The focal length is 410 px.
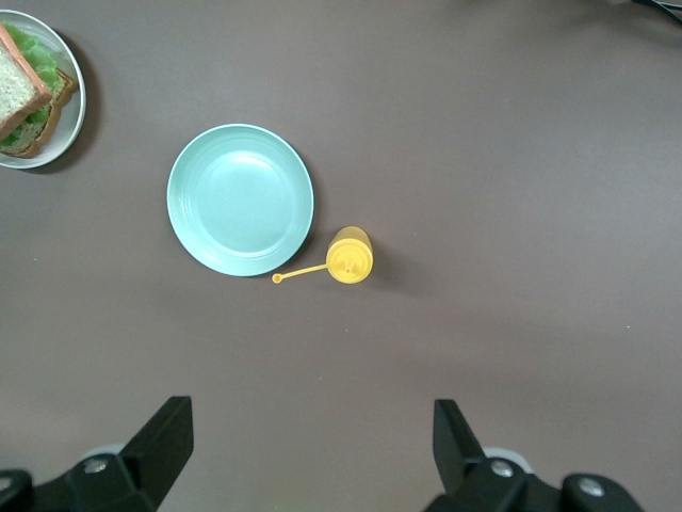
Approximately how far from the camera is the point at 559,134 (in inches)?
20.36

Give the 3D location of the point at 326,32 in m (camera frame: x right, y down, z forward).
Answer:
(-0.022, -0.287, 0.522)

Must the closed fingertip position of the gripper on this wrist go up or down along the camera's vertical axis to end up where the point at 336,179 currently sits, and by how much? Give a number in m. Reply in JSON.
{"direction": "up", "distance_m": 0.163}

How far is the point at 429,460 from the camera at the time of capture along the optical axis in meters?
0.601

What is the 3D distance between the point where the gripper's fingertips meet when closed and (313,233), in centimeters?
41.1

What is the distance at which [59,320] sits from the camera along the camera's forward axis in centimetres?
61.8

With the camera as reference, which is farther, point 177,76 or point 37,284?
point 37,284

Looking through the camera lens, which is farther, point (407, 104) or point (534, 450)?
point (534, 450)

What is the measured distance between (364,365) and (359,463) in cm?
15.6

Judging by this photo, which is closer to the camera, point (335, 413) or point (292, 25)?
point (292, 25)

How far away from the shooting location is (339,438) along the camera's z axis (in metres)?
0.608

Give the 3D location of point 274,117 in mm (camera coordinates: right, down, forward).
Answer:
(-91, -185, 544)

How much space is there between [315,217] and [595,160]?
14.37 inches

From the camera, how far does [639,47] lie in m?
0.495

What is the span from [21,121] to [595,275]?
78.4cm

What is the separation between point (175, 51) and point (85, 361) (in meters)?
0.471

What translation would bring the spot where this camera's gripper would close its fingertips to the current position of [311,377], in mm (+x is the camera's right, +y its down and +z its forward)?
(-35, 113, 433)

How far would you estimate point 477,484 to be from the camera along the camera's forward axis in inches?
3.88

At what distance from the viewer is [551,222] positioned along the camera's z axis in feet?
1.753

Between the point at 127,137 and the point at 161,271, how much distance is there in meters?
0.192

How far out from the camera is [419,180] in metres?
0.539

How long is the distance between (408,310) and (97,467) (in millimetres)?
489

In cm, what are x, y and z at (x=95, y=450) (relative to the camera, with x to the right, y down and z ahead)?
(-39.4, 30.6, 64.8)

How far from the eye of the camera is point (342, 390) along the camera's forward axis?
23.46 inches

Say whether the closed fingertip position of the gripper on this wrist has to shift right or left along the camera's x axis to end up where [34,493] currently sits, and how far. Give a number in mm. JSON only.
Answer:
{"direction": "left", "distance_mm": 66}
